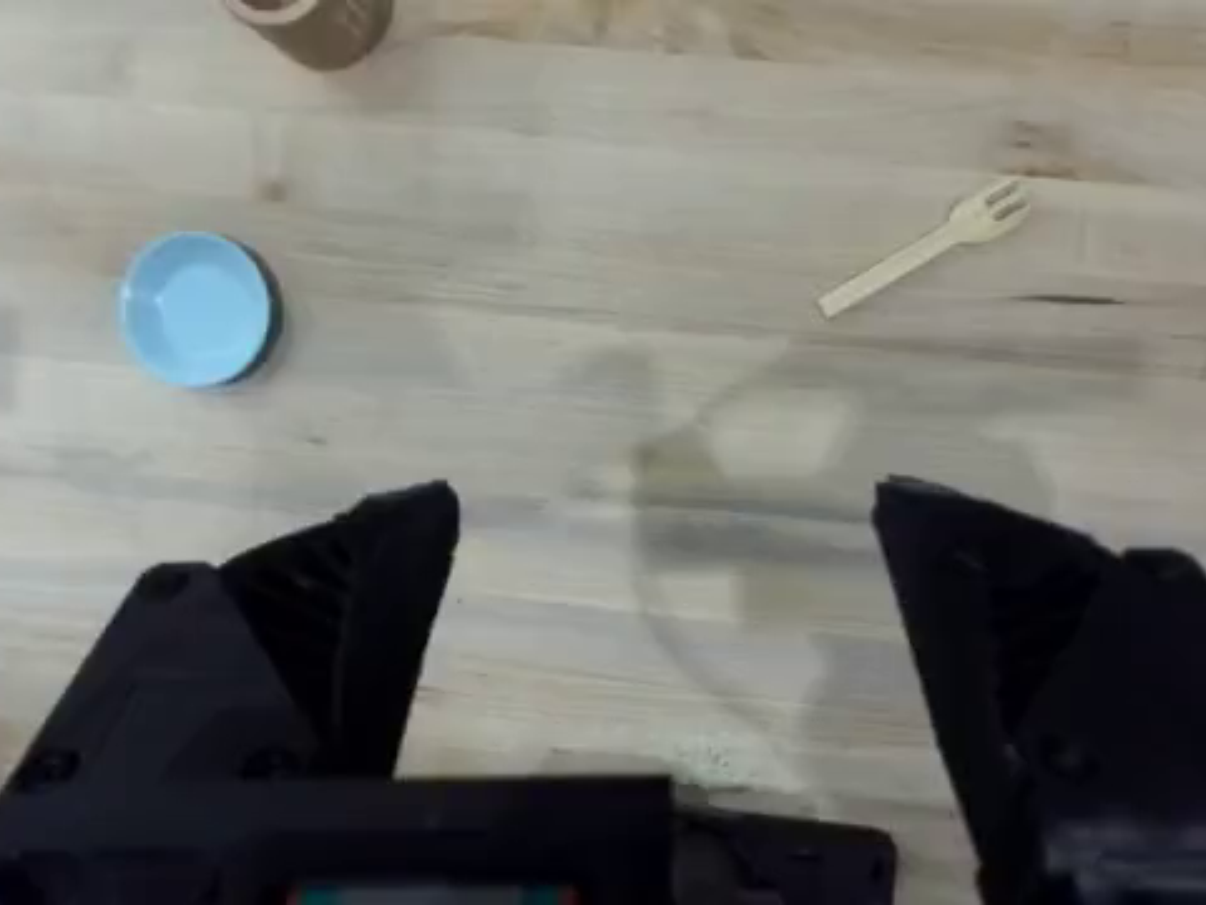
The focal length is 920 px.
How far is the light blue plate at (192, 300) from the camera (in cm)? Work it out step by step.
True size ≈ 7.7 cm
Edges: (197, 235), (197, 385)
Apparent size = 385 − 235 = 150 px
Distance from the camera = focal length × true size / apparent size = 920 × 7.7 / 150 = 47.2 cm
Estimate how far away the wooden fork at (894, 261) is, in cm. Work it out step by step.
True size ≈ 11.1 cm
Edges: (823, 297), (1025, 196)
Apparent size = √((1025 − 823)² + (297 − 196)²) = 226 px
Distance from the camera = focal length × true size / apparent size = 920 × 11.1 / 226 = 45.2 cm
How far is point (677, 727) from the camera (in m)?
0.479
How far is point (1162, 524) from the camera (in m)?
0.458
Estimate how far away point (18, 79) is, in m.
0.479
